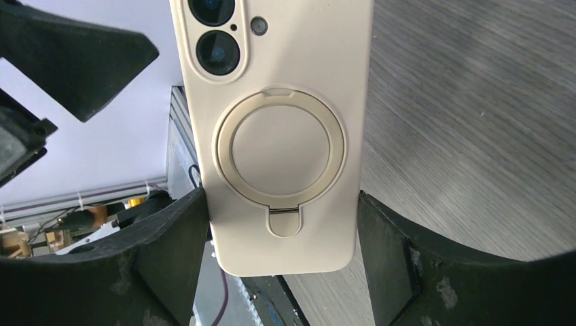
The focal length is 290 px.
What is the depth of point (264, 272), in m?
0.160
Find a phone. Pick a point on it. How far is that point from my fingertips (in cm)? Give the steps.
Where the fingertips would meet: at (283, 197), depth ≈ 14.9 cm
Phone: at (274, 53), depth ≈ 11.1 cm
Forward = object depth − fingertip depth = 11.1 − 14.9 = -3.8 cm
Right of the fingertips ≈ -0.3 cm
Down from the fingertips ≈ -5.8 cm
Total distance = √(forward² + right² + down²) = √((-3.8)² + (-0.3)² + (-5.8)²) = 6.9 cm
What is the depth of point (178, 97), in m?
0.601
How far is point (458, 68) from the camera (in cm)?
16.9
